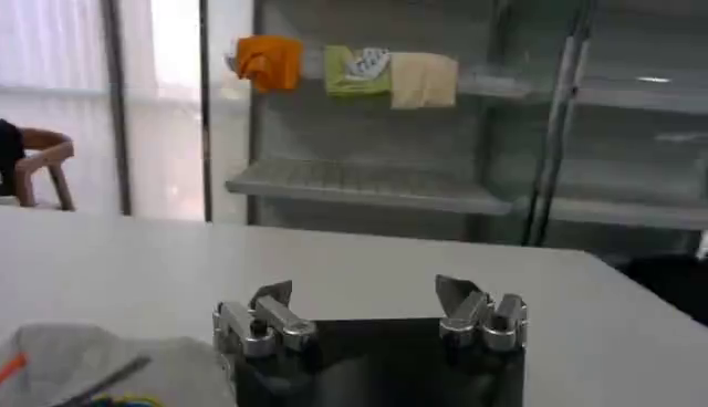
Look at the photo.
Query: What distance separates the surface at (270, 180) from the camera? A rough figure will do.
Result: ~118 cm.
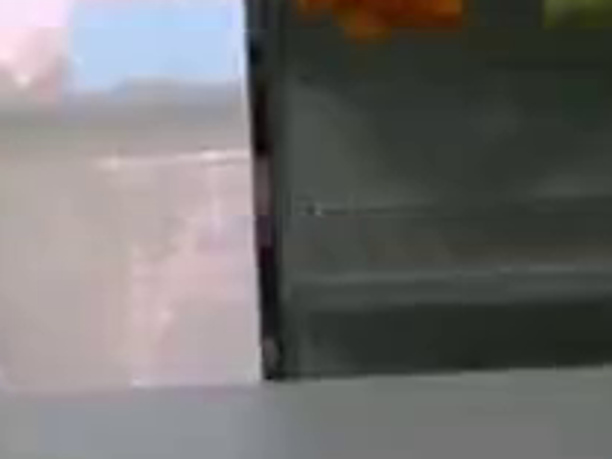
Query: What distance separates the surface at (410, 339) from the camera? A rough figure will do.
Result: ~157 cm.
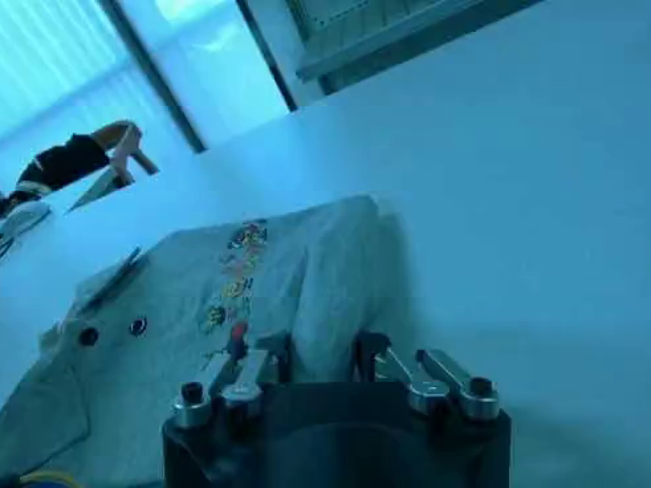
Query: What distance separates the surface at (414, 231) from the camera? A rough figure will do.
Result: ~26 cm.
